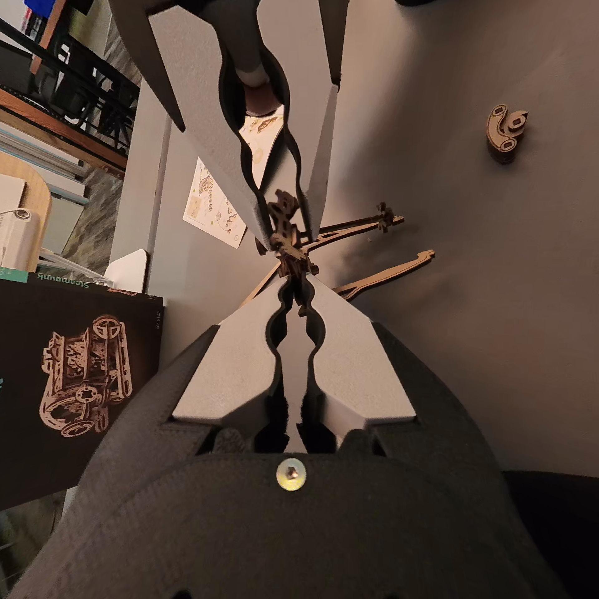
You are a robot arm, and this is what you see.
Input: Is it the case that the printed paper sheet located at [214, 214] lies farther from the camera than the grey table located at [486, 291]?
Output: yes
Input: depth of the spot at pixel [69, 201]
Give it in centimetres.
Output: 324.1 centimetres
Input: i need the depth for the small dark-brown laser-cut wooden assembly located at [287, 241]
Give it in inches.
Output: 4.9 inches
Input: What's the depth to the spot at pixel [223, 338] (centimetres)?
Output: 9.0 centimetres
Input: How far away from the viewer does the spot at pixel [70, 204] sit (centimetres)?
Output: 327.1 centimetres
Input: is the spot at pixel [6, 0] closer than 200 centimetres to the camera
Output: no
